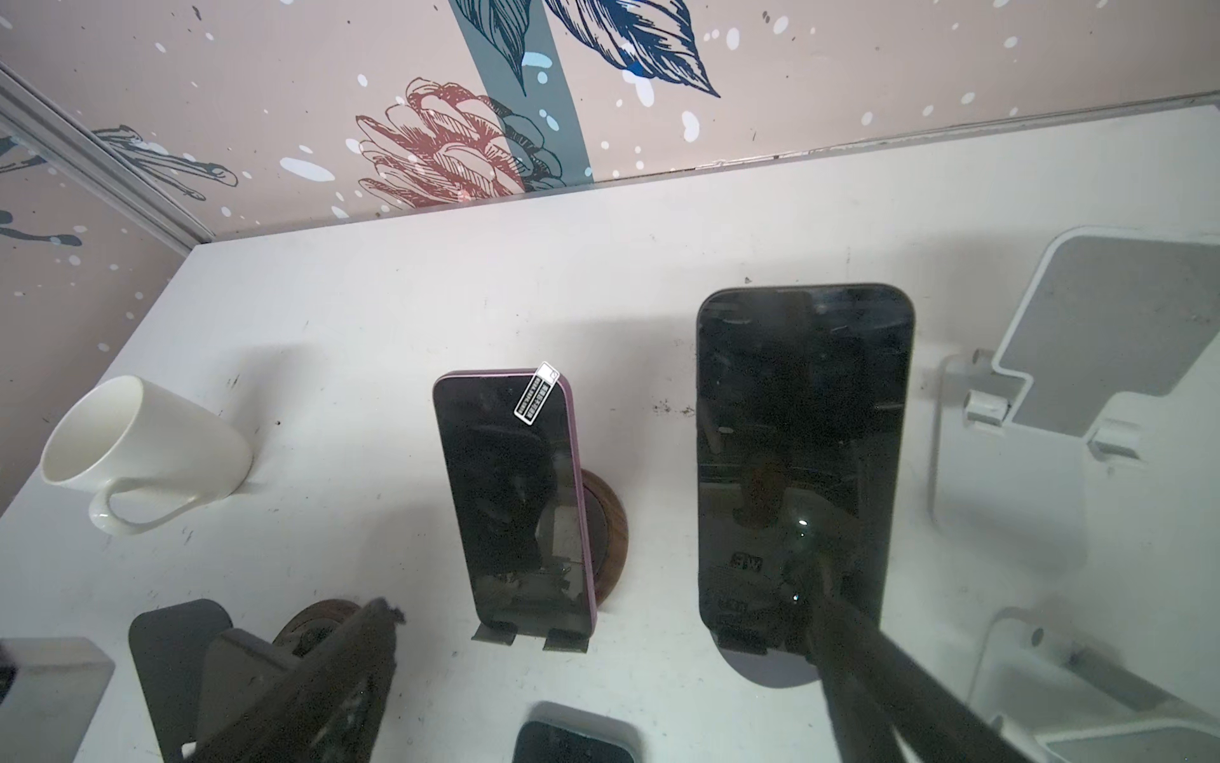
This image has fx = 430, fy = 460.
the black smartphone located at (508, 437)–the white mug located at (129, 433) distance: 12.2 in
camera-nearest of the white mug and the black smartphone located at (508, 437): The black smartphone
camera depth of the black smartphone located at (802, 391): 6.1 in
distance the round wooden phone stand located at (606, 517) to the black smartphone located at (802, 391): 6.7 in
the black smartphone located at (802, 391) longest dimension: 5.7 in
